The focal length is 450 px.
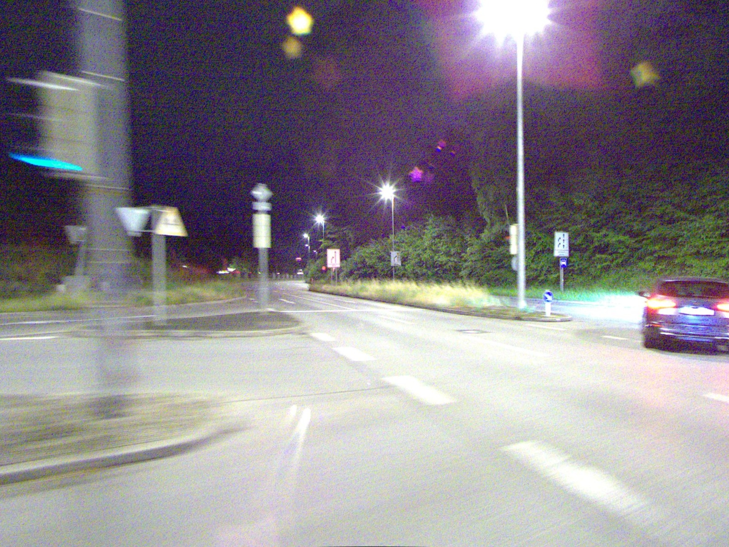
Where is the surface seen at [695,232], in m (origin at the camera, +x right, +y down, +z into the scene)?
(17.98, -2.13, 23.89)

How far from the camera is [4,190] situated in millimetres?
28350

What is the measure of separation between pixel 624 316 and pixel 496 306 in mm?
4658

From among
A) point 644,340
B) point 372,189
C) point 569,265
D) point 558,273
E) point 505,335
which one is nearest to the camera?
point 644,340

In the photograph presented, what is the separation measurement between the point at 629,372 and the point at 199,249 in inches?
2760

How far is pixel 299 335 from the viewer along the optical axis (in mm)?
10971

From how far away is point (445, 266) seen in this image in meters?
42.2

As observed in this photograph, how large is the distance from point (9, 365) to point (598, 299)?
2684 cm

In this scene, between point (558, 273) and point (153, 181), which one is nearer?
point (153, 181)

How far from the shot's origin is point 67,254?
89.1 ft

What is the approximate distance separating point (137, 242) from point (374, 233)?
3396 cm

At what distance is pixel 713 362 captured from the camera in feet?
25.9

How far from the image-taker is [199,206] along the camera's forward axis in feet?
40.6

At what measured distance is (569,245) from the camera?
3181 centimetres

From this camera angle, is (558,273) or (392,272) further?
(392,272)

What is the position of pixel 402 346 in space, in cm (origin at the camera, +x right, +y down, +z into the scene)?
(80, 148, 940)

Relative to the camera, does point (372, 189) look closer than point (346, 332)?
No

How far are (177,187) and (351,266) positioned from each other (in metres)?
49.0

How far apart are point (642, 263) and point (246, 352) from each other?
2755 cm

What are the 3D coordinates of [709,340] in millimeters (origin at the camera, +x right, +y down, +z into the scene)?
(6781, 1268, 8634)

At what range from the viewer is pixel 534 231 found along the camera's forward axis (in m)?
33.4

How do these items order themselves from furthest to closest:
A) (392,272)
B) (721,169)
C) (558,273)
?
(392,272) → (558,273) → (721,169)

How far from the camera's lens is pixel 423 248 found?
46613mm
